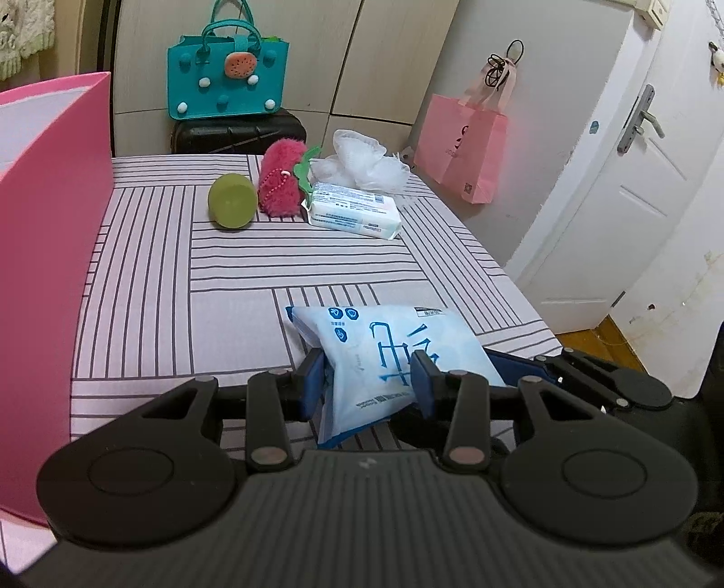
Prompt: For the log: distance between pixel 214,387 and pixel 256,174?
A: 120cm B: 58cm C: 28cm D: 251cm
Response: C: 28cm

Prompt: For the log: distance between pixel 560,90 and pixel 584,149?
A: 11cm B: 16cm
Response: B: 16cm

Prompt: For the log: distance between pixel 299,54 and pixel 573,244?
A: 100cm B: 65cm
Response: A: 100cm

